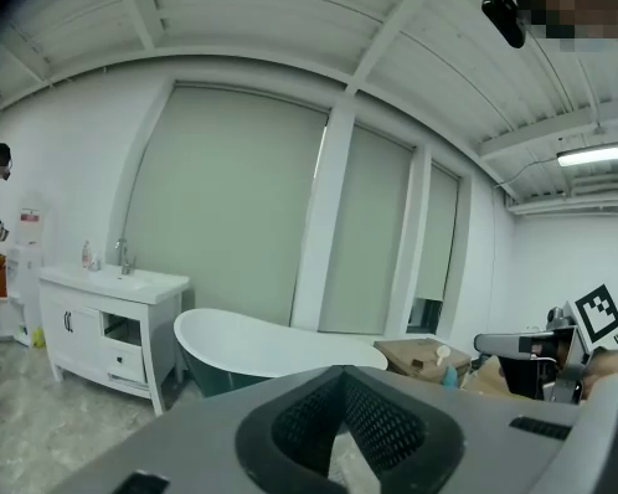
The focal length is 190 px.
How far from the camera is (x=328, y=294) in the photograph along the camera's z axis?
1611mm

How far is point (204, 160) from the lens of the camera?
1.430m

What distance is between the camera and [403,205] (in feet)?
5.938

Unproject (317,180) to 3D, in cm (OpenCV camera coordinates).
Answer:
(5.8, -54.9, 152.6)

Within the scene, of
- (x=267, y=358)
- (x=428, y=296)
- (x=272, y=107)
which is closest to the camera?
(x=267, y=358)

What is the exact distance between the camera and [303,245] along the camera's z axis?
4.958 ft

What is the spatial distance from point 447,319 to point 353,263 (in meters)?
1.502

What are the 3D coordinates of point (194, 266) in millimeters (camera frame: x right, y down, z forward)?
(-902, 131, 1386)

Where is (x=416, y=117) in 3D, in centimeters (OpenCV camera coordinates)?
(102.5, -136.6, 154.3)

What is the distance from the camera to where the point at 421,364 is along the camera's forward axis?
0.915 metres

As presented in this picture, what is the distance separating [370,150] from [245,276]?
5.461ft

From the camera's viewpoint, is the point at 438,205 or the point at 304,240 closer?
the point at 304,240

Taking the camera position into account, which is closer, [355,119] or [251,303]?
[251,303]

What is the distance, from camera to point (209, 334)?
1.024 meters

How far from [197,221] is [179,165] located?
0.508 metres

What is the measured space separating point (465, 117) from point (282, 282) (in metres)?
2.532

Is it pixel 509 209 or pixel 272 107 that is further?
pixel 509 209

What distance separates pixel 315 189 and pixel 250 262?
0.781 meters

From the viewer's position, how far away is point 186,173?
1397 mm

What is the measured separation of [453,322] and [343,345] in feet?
5.134

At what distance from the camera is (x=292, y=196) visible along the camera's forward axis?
5.141 ft

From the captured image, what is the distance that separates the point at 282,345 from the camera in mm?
1239

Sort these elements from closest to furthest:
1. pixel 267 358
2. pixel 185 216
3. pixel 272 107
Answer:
pixel 267 358 < pixel 185 216 < pixel 272 107
